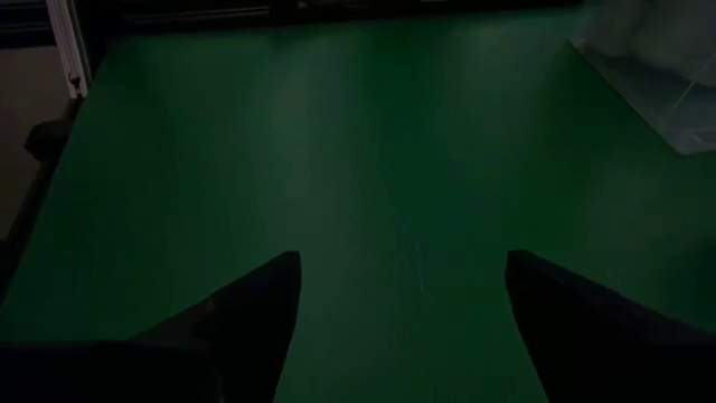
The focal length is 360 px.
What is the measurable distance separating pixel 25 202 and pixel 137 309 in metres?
0.159

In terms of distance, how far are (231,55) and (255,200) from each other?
0.724 ft

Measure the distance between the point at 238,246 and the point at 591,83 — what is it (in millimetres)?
415

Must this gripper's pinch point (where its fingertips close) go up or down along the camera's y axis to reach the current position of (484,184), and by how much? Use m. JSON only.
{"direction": "up", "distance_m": 0.035}

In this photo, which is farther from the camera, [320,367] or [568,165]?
[568,165]

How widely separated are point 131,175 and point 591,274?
39.4cm

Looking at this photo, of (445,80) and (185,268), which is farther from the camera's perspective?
(445,80)

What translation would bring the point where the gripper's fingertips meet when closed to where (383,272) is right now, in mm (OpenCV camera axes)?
(7, 34, 166)

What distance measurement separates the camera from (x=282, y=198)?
31.3 cm

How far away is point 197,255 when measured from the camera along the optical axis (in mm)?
281

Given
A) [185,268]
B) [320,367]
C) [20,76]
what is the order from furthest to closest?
[20,76], [185,268], [320,367]

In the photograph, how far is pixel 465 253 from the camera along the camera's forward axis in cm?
28.4

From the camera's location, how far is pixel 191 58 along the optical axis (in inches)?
16.87

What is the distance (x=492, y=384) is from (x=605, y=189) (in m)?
0.207

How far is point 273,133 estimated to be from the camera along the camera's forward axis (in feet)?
1.176

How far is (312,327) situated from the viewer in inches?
9.86

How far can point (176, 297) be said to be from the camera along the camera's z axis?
10.30 inches

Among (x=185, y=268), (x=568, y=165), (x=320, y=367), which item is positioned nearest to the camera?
(x=320, y=367)

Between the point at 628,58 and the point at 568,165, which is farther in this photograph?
the point at 628,58

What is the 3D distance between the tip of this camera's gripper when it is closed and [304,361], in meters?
0.161

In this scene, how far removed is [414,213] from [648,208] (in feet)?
0.666

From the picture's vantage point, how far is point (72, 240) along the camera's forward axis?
288 millimetres

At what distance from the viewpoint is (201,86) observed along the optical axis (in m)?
0.399

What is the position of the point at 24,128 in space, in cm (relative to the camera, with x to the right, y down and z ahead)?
(-33.7, -7.5, 36.4)

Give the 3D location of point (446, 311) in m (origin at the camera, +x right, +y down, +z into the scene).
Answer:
(0.062, 0.077, 0.258)

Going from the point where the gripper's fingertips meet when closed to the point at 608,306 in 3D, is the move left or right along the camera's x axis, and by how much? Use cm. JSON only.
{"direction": "right", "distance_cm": 3.7}

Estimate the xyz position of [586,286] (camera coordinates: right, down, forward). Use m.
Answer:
(0.050, 0.018, 0.079)
